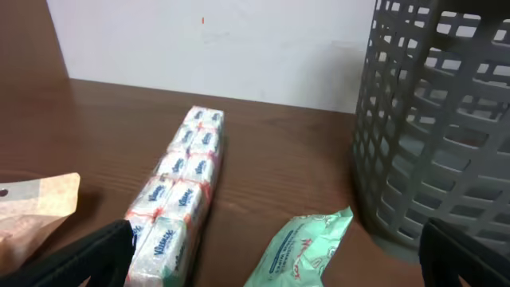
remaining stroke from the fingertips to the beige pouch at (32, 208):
12.9 cm
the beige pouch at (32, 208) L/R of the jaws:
left
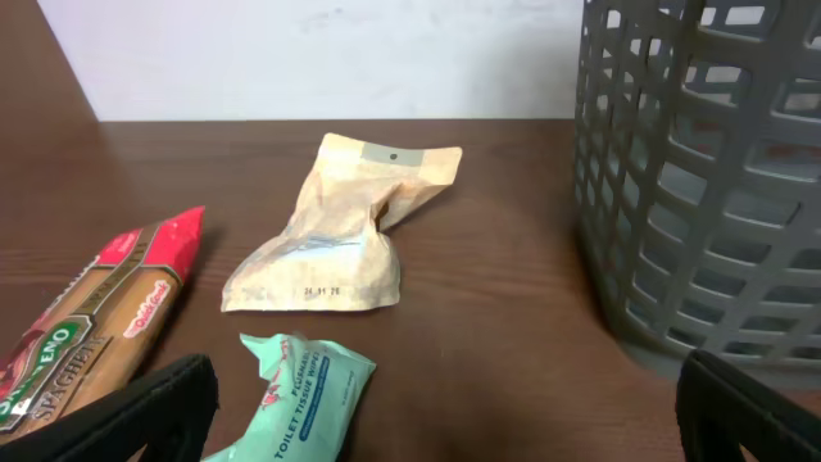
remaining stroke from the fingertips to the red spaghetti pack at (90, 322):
14.4 cm
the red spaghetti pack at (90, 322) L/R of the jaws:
left
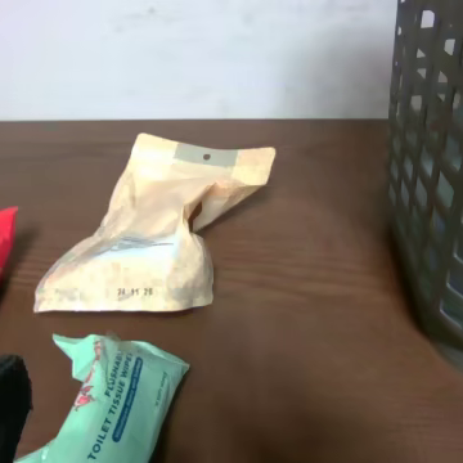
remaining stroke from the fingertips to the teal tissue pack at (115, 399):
8.3 cm
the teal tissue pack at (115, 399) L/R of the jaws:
left
